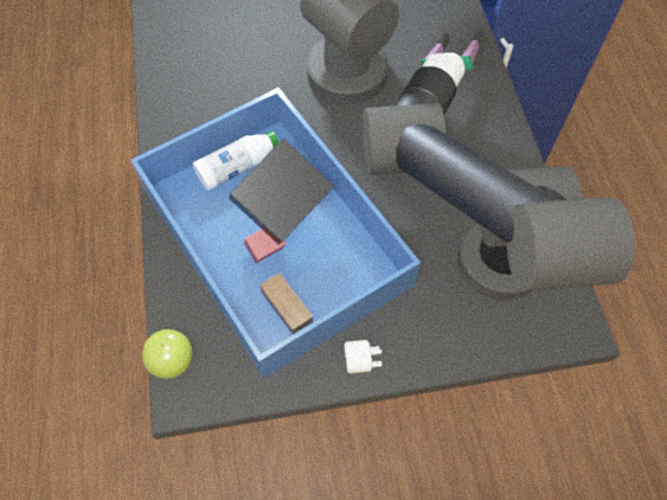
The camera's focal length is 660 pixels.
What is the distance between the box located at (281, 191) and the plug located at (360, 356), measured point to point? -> approximately 0.256 m
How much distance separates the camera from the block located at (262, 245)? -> approximately 0.966 m
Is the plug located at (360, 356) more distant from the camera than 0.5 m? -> yes
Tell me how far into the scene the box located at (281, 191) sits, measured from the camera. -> approximately 0.938 m
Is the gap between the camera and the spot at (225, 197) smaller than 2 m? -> yes
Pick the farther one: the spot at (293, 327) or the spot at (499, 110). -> the spot at (499, 110)
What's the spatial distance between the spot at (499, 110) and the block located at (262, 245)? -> approximately 0.491 m
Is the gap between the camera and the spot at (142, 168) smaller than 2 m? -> yes
